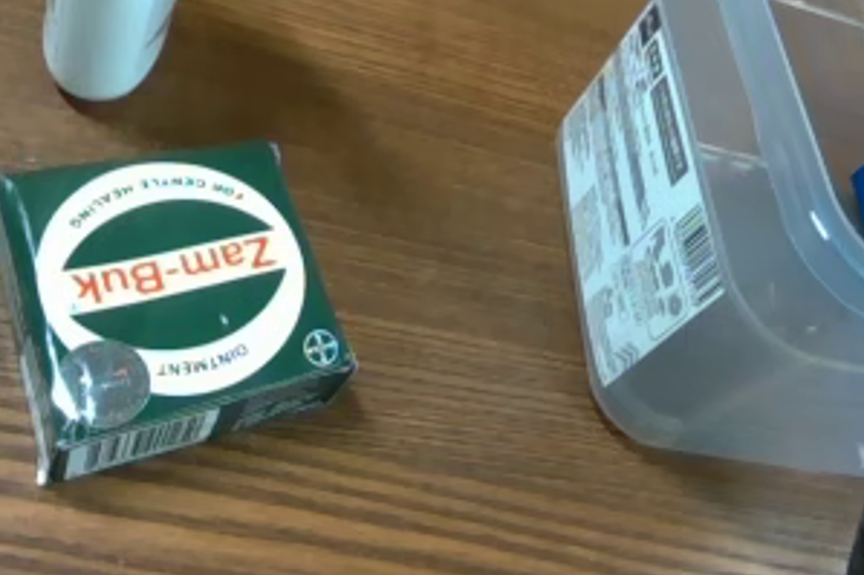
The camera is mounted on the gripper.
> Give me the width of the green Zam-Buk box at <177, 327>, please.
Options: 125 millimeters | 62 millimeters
62 millimeters
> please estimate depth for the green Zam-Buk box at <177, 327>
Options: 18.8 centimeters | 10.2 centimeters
18.8 centimeters
